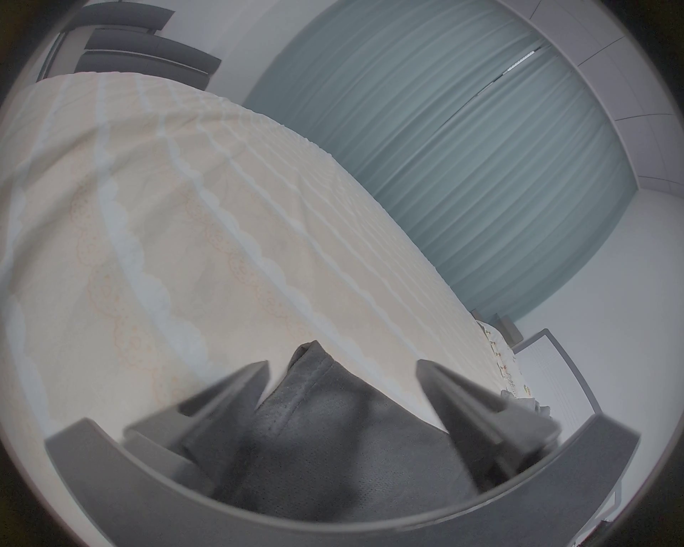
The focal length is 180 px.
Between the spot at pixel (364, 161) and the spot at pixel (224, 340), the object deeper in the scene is the spot at pixel (364, 161).
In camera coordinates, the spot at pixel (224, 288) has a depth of 0.099 m.
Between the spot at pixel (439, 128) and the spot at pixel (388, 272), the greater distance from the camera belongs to the spot at pixel (439, 128).
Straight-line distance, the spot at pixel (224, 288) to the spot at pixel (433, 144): 1.534 m.
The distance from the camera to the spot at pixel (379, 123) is 1.123 m.
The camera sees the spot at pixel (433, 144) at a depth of 1.070 m.
